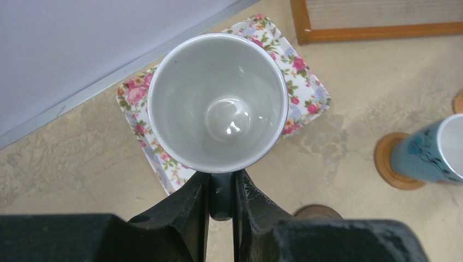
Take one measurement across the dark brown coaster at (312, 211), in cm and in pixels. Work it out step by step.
Real span ≈ 5.9 cm
Edges: (296, 211), (336, 212)
Span in the image = sqrt((336 - 296)^2 + (212 - 211)^2) = 40 px
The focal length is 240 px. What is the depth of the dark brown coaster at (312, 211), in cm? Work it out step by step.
Depth = focal length * real span / span in the image = 240 * 5.9 / 40 = 35.4 cm
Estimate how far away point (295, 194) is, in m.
0.352
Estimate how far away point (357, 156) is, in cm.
36.9
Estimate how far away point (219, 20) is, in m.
0.444
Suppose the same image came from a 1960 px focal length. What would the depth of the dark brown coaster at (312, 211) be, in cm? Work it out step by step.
Depth = focal length * real span / span in the image = 1960 * 5.9 / 40 = 289.1 cm
